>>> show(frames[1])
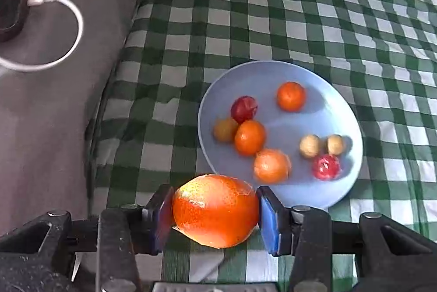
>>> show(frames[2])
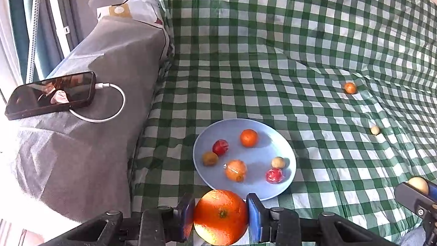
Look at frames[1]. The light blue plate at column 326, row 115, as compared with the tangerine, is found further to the right in the image.
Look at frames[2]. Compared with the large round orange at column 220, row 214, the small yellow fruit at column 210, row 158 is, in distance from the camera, farther.
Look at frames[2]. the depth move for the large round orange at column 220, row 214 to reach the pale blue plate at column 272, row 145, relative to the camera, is farther
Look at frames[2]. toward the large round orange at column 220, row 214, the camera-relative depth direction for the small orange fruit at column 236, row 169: closer
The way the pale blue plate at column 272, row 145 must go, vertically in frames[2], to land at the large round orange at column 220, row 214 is down.
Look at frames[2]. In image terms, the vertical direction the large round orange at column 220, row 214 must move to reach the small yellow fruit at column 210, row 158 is up.
